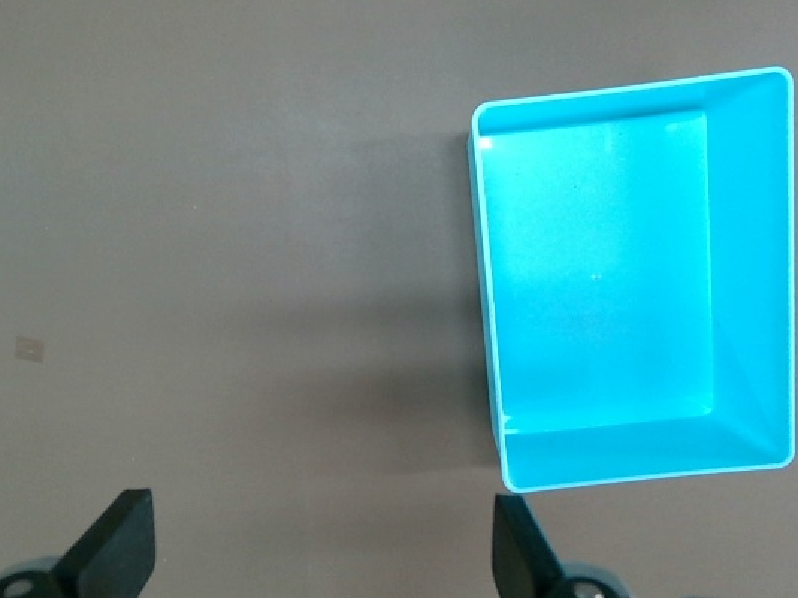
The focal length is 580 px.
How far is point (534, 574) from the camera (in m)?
0.114
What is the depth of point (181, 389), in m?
0.583
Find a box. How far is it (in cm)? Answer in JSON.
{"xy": [483, 281], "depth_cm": 48.4}
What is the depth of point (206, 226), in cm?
56.0
